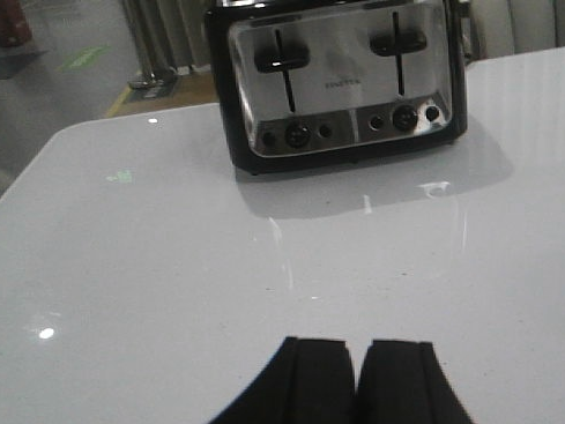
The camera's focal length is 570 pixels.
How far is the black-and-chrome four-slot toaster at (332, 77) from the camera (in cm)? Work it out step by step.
Physical span ≈ 25.1 cm
Edge pixels: (217, 89), (462, 64)
Span in pixels = √((462 - 217)² + (89 - 64)²) = 246 px
Depth = focal length · physical span / span in pixels = 570 · 25.1 / 246 = 58.2 cm
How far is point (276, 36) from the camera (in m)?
0.544
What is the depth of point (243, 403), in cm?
9.1
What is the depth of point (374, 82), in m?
0.581
